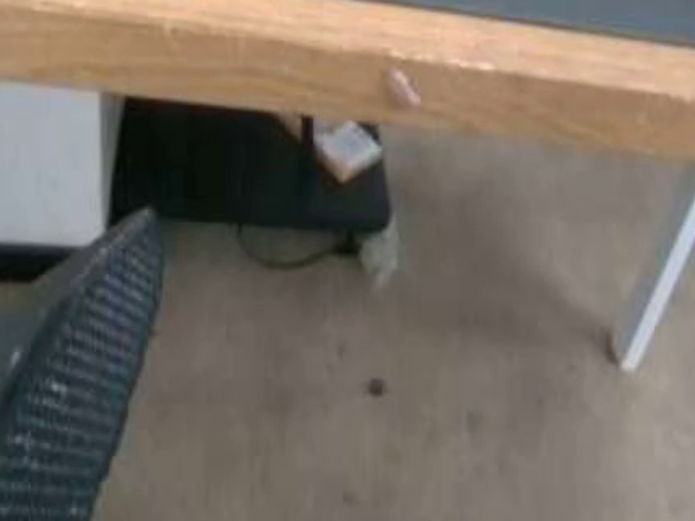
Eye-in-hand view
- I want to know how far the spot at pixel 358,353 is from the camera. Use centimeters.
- 121.4 cm
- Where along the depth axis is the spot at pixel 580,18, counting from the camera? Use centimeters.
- 27.9 cm
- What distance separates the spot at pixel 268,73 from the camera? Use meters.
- 0.249 m
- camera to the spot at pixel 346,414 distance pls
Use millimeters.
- 1141 mm
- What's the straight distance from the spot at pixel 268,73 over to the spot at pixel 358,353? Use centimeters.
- 97.7 cm
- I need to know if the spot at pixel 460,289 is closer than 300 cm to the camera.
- Yes
